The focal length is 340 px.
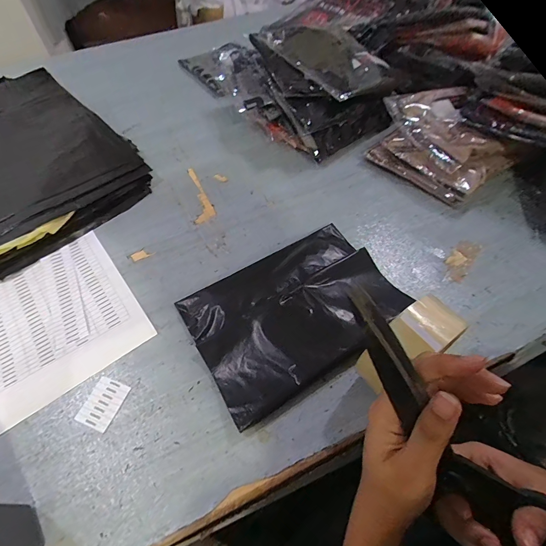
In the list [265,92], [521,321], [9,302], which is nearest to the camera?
[521,321]

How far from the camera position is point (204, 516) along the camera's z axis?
340 millimetres

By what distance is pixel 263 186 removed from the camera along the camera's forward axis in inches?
24.70

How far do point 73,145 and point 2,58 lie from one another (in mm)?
901

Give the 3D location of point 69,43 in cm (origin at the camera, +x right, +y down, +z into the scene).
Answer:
(-125.2, -141.6, 206.7)

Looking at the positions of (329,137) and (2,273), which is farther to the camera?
(329,137)

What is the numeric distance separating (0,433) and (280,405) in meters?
0.327

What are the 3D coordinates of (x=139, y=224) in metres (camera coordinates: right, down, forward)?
(-0.233, -0.084, 0.583)

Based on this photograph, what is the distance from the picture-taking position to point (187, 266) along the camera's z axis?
0.527 meters

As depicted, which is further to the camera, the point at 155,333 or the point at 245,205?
the point at 245,205

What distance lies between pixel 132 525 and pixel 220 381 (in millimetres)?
160

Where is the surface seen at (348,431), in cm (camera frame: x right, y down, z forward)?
(8.5, 17.6, 37.4)

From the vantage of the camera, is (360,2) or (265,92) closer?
(265,92)

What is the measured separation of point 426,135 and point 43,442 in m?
0.716

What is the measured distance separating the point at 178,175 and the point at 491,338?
583 mm

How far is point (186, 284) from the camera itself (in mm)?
506

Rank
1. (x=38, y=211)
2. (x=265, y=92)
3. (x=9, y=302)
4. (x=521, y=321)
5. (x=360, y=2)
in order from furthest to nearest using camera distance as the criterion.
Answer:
(x=360, y=2)
(x=265, y=92)
(x=38, y=211)
(x=9, y=302)
(x=521, y=321)

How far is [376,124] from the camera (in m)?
0.702

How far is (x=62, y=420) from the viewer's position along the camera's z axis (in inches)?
15.62

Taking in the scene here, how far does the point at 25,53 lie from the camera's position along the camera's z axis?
1183 millimetres

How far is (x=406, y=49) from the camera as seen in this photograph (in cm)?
79.5

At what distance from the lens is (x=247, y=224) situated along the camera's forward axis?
1.871 feet

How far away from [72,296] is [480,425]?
998mm
